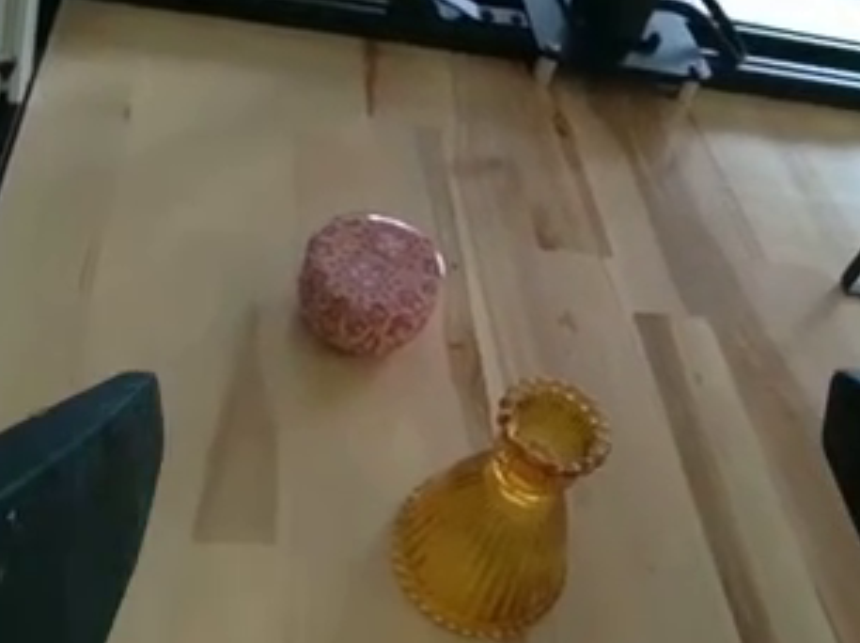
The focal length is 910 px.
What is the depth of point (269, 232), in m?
0.459
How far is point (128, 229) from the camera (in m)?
0.439
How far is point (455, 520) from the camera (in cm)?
33.5
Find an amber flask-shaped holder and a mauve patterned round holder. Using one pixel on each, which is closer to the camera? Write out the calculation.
Amber flask-shaped holder: pixel (480, 520), depth ~ 32.8 cm
Mauve patterned round holder: pixel (367, 286), depth ~ 39.6 cm
Depths: 32.8 < 39.6
Closer to the camera: amber flask-shaped holder
